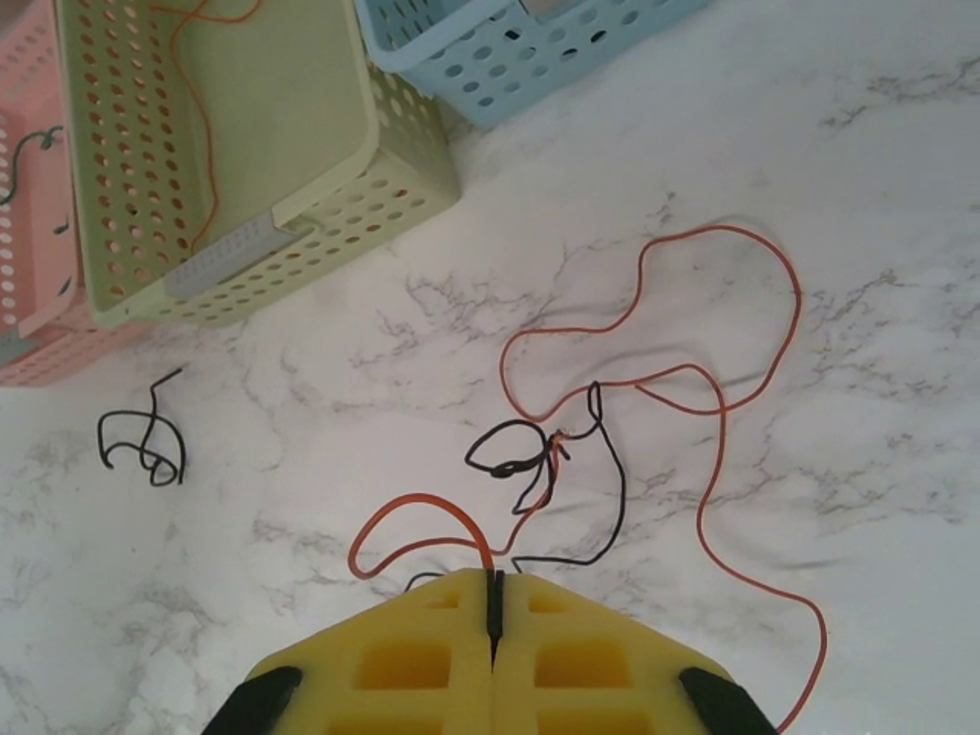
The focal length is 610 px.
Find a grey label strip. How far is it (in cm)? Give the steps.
Pixel: (256, 238)
Endpoints: (218, 241), (236, 273)
Span in the image = √((236 − 218)² + (273 − 241)²) = 37 px
Physical span ≈ 1.7 cm
Depth = focal length × physical span / span in the image = 610 × 1.7 / 37 = 28.0 cm
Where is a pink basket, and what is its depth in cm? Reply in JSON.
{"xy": [49, 336], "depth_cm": 38.6}
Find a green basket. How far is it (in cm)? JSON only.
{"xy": [303, 92], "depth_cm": 38.3}
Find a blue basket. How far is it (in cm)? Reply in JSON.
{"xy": [492, 57], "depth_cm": 25.7}
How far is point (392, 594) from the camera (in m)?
0.32
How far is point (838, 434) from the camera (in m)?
0.23
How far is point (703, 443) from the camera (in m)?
0.25
